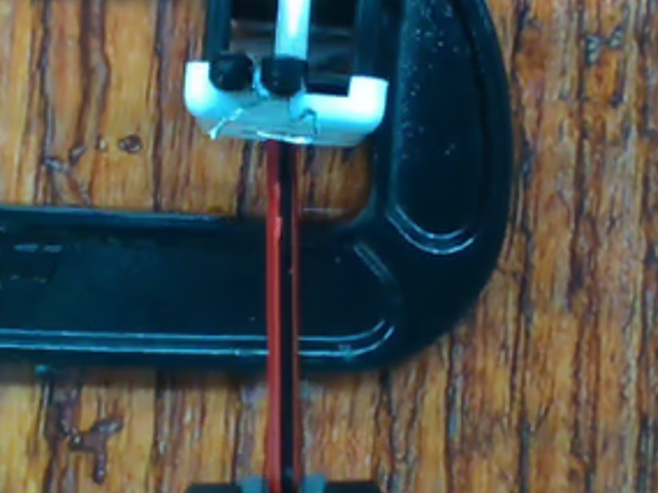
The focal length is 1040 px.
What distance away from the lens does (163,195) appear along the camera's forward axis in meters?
0.31

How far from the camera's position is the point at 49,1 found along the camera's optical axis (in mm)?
303

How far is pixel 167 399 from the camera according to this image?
12.18 inches

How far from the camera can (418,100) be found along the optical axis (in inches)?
11.61

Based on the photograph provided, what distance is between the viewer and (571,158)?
31.2cm

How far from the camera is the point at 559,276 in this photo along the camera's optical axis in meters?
0.31

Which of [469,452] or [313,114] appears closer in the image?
[313,114]

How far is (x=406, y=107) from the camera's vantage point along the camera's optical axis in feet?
0.97

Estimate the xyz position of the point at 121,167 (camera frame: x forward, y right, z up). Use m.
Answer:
(0.306, -0.061, 0.023)

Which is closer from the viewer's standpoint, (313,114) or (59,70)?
(313,114)

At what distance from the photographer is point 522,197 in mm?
312

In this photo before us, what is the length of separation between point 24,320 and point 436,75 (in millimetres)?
136

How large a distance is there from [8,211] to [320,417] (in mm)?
108

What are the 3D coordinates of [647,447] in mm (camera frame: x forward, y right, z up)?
(316, 94, -60)

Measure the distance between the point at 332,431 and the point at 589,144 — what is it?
0.375 feet

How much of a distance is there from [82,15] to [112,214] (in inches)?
2.41

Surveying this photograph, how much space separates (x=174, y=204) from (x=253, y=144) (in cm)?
2.9

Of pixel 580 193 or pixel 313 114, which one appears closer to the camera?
pixel 313 114

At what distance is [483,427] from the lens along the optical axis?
0.31m

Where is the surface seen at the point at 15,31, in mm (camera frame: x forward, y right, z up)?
(303, -92, 63)
